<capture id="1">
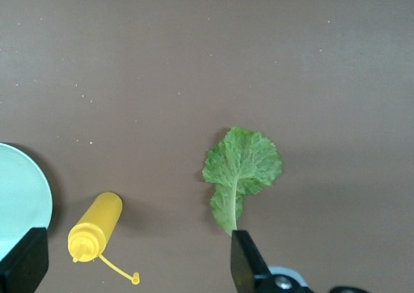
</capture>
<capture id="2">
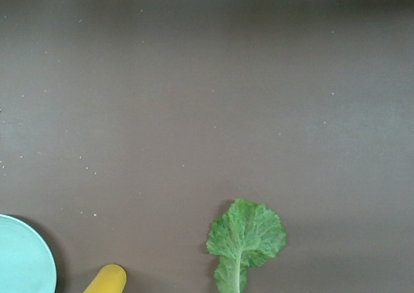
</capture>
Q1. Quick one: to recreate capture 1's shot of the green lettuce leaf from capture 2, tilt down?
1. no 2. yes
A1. 2.

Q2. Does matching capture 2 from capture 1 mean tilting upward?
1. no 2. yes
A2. 2.

